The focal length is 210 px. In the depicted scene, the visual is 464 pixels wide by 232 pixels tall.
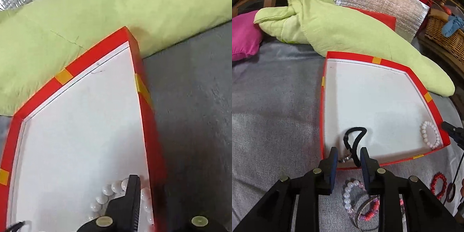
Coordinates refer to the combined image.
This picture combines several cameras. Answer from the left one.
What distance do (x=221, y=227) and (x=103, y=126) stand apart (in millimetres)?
165

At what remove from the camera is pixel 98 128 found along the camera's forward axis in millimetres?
222

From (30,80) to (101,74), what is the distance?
14.8cm

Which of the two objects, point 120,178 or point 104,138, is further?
point 104,138

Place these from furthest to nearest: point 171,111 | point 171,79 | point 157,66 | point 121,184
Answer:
1. point 157,66
2. point 171,79
3. point 171,111
4. point 121,184

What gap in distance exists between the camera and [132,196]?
0.098 meters

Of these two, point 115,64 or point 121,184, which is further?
point 115,64

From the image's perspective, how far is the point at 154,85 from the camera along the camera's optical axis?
0.235m

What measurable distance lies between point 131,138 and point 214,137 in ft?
0.236

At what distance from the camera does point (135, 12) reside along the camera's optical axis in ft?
0.831

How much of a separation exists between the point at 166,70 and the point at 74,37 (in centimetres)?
14.7

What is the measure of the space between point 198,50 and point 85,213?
214mm

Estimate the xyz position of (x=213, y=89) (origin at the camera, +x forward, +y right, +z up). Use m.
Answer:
(0.181, 0.090, 0.026)

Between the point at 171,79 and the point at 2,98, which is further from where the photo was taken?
the point at 2,98

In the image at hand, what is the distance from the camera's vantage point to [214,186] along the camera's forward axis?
0.428 ft

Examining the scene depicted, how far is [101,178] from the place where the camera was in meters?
0.185

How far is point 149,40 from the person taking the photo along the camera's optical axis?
262mm

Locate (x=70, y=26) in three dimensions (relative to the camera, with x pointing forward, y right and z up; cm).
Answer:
(28.8, -7.0, 13.2)

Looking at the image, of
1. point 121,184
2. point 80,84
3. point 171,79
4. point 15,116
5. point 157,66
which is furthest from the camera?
point 15,116

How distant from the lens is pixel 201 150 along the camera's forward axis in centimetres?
15.4

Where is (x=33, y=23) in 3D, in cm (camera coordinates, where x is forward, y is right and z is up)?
(30.1, -13.9, 15.0)

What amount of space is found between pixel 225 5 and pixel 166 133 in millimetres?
176

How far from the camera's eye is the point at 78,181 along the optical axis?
201 millimetres
